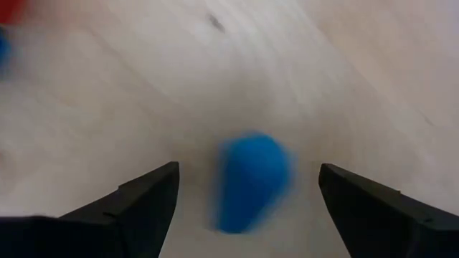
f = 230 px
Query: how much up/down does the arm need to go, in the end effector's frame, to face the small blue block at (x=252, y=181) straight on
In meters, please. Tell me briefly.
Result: Jog 0.020 m down.
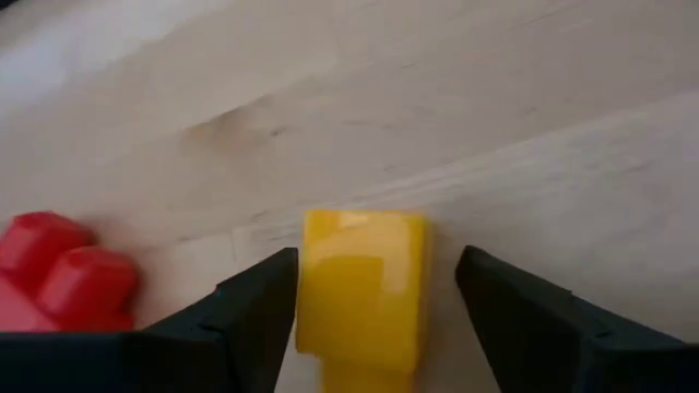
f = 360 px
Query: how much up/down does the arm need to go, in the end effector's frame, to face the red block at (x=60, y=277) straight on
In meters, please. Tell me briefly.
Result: Jog 0.015 m down.
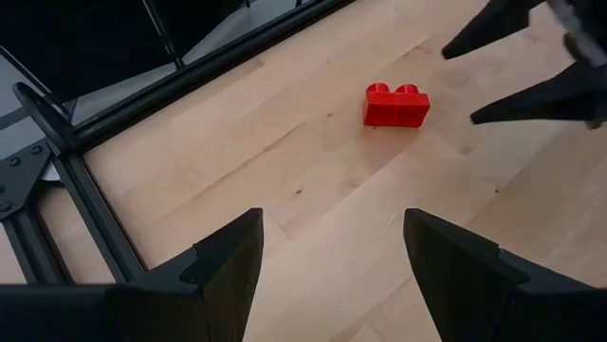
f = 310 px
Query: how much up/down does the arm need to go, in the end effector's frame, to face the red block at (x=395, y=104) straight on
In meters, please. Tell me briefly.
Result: Jog 0.015 m up.
